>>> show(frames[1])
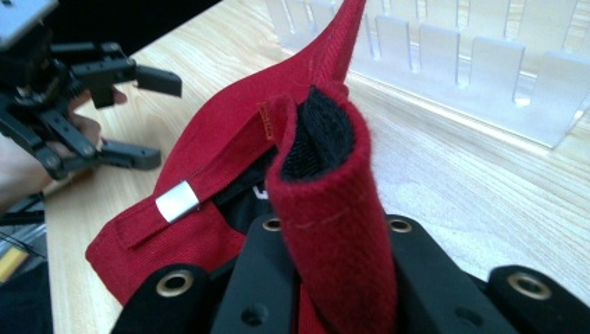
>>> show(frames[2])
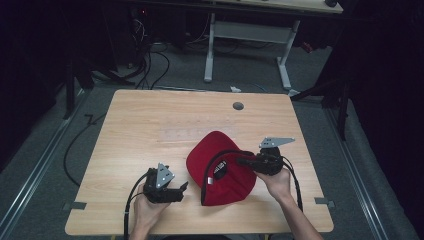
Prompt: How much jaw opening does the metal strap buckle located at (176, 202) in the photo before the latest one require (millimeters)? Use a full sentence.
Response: The metal strap buckle located at (176, 202) in the photo before the latest one measures 27 millimetres across.

